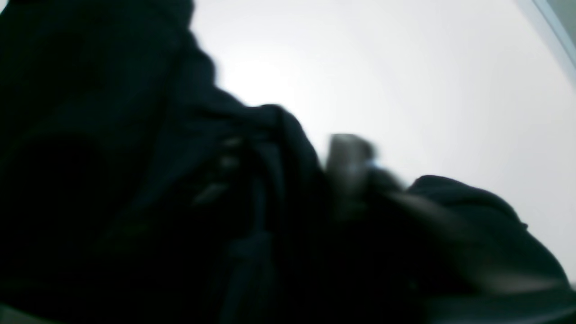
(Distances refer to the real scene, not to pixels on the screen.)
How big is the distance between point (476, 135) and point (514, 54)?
13.0 centimetres

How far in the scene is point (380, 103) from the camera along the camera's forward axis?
0.16 metres

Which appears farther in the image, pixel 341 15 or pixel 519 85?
pixel 519 85

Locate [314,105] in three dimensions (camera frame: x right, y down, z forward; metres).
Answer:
(0.013, -0.034, 0.144)

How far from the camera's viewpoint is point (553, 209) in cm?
22.8

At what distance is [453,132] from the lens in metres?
0.19

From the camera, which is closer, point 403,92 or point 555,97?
point 403,92

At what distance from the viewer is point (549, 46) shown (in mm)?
288

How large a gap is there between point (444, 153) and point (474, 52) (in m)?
0.12

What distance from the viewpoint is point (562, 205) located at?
237 millimetres

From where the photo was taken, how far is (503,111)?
0.22 metres

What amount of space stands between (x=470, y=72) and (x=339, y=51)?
135 mm

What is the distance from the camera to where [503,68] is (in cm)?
23.4

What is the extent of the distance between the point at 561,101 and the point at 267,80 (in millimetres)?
353

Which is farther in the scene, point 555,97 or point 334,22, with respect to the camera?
point 555,97

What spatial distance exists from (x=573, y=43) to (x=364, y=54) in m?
0.39

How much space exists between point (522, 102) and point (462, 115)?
0.10 metres

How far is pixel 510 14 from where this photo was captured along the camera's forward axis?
0.26m

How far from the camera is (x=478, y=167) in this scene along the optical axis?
19.2 centimetres

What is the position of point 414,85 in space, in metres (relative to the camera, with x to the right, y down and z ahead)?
(0.090, -0.058, 0.180)

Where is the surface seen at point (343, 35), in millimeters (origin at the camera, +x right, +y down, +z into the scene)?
(33, -86, 162)
